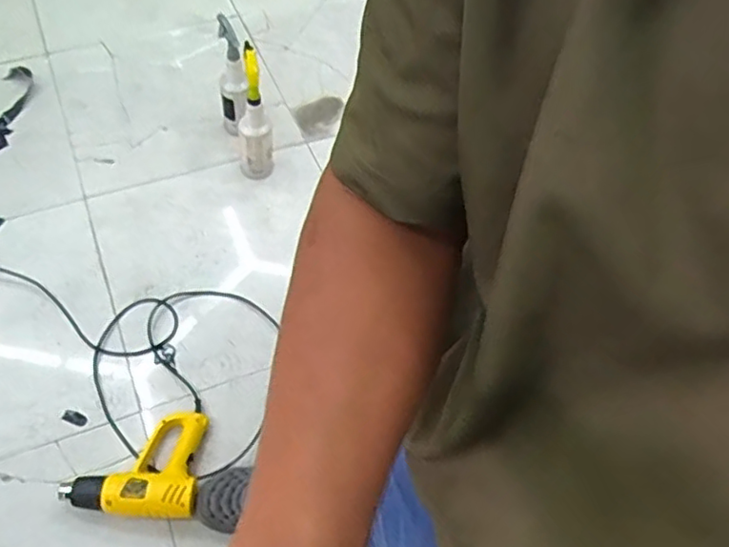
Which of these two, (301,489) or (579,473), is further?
(579,473)

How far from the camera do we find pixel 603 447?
0.944 feet

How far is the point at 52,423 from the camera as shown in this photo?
1280 millimetres

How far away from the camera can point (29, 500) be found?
117.6cm

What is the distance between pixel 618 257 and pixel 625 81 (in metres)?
0.060

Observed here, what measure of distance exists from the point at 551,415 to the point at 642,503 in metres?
0.055

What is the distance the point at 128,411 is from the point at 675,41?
1313mm

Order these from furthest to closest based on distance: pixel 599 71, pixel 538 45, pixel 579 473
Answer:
pixel 579 473
pixel 538 45
pixel 599 71

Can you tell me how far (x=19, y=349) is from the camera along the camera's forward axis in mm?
1359

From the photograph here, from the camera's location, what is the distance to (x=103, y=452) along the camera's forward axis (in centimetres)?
123.6

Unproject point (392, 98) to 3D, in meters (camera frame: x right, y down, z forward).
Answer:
(0.013, -0.083, 0.302)

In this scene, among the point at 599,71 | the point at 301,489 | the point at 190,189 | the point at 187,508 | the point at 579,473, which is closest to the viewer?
the point at 599,71

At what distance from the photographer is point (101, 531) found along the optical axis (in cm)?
115.3

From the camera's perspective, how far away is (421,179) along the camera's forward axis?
0.311 m

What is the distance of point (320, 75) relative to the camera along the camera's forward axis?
1.976m

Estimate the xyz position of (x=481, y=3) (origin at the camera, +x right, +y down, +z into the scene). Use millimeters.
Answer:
(41, -96, 228)

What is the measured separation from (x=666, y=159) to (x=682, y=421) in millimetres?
108

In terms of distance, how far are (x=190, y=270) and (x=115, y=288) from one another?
0.597ft

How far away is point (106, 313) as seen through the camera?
4.709 ft

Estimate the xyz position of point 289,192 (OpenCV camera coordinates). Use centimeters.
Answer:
(-20.9, -22.4, 172.3)

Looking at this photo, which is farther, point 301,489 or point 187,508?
point 187,508

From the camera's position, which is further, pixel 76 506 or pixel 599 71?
pixel 76 506

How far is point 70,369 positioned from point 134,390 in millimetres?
155
